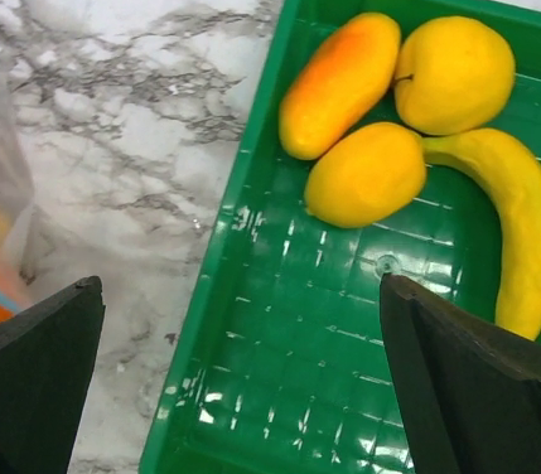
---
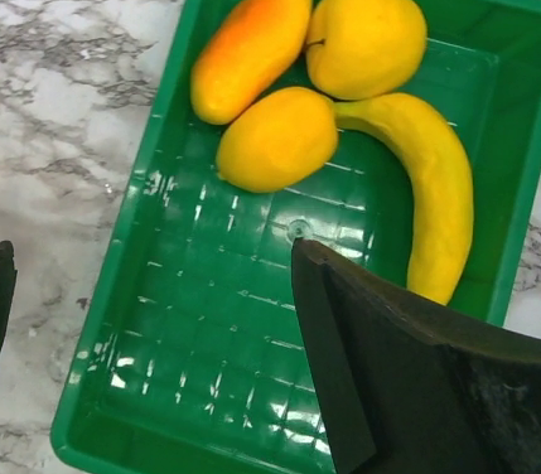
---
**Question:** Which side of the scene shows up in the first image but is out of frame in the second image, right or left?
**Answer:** Left.

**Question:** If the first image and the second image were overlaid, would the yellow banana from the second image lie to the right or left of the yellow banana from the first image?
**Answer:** Left.

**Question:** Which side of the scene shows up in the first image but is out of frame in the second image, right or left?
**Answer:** Left.

